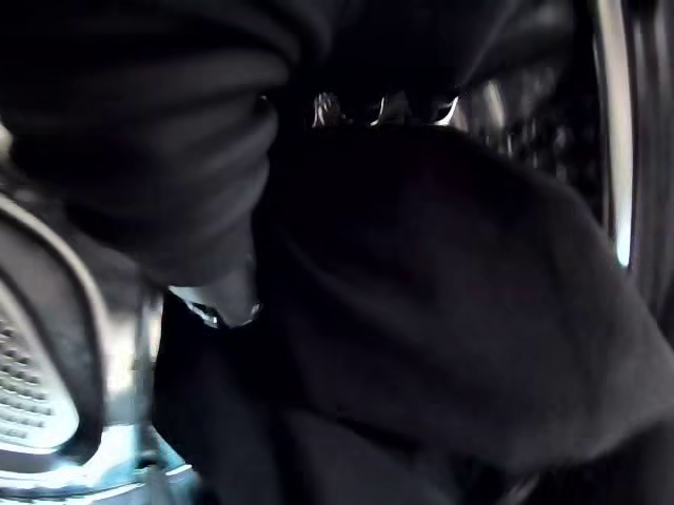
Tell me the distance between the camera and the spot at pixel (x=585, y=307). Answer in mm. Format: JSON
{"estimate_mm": 94}

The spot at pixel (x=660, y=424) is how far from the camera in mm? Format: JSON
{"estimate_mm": 61}

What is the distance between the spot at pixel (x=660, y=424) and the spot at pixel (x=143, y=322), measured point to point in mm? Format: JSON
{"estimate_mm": 169}

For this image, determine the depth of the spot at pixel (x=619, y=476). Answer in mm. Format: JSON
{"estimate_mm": 63}

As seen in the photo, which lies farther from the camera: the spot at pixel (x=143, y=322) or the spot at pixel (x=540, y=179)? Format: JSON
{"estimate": "spot at pixel (x=143, y=322)"}

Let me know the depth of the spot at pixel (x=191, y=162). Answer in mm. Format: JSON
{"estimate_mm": 68}

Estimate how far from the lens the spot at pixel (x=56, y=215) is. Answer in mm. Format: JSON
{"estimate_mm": 136}

